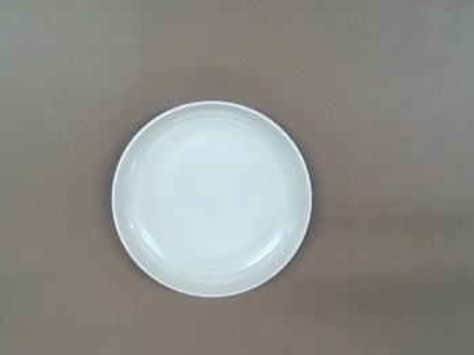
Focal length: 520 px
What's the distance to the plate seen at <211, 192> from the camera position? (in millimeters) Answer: Approximately 538 millimeters.
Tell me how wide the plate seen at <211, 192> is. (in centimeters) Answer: 19.7 centimeters, roughly.
